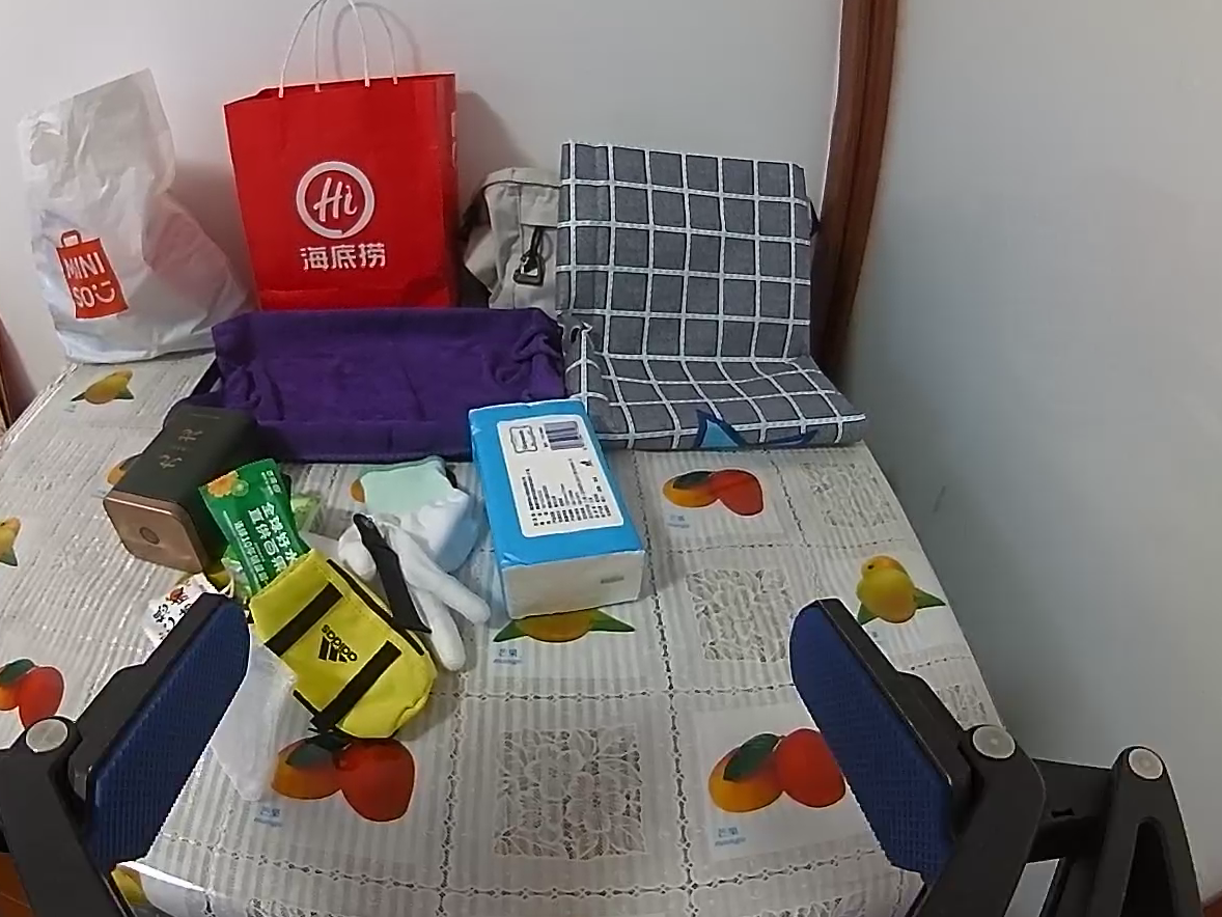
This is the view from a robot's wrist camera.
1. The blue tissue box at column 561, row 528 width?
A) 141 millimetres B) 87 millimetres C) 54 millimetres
B) 87 millimetres
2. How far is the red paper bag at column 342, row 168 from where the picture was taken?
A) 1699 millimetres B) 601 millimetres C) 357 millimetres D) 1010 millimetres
B) 601 millimetres
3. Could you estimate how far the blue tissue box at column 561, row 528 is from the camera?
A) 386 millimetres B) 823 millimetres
A) 386 millimetres
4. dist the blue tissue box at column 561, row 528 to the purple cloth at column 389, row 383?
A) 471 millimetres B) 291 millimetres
B) 291 millimetres
